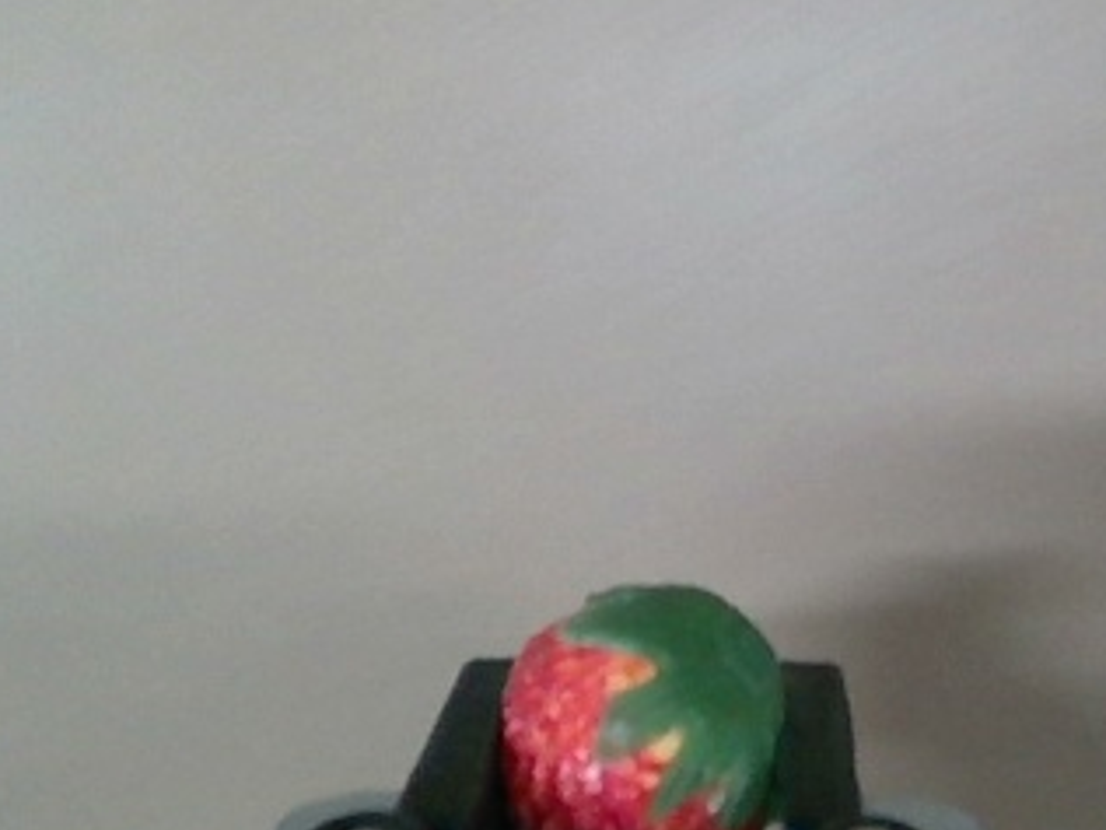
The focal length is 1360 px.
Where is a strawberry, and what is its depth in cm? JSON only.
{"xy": [649, 698], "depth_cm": 13.5}
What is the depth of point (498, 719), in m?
0.145
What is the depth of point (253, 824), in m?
0.253
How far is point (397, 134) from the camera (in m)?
0.243
